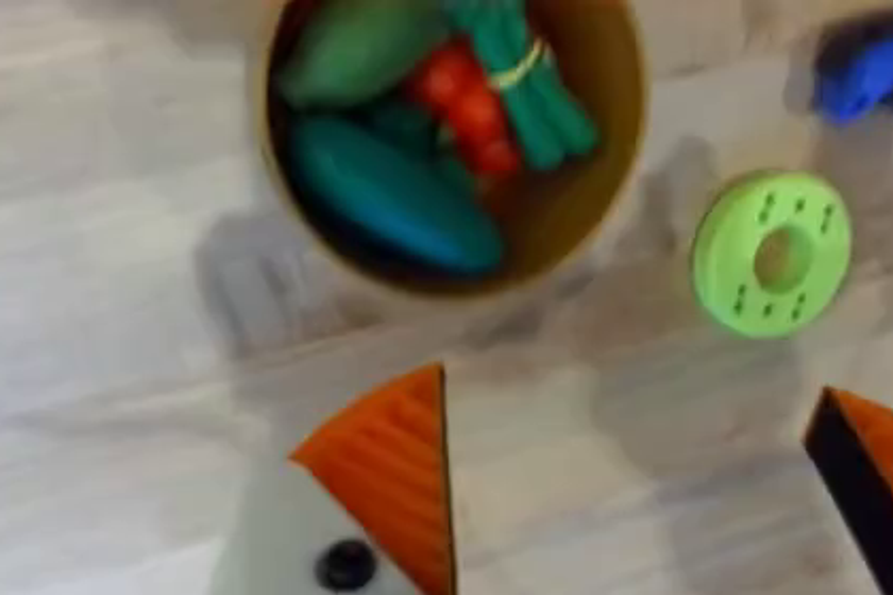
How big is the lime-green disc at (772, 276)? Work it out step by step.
True size: about 8.7 cm
Opposite edges: (772, 175), (772, 336)
Size in pixels = 336 - 175 = 161 px
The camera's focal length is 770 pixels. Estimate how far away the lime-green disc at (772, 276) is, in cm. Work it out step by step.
Depth = focal length * true size / size in pixels = 770 * 8.7 / 161 = 41.6 cm
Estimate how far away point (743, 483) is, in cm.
48.0
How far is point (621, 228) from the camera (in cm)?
40.1
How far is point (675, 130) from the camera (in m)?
0.39
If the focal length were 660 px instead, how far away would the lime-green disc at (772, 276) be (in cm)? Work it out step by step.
Depth = focal length * true size / size in pixels = 660 * 8.7 / 161 = 35.7 cm
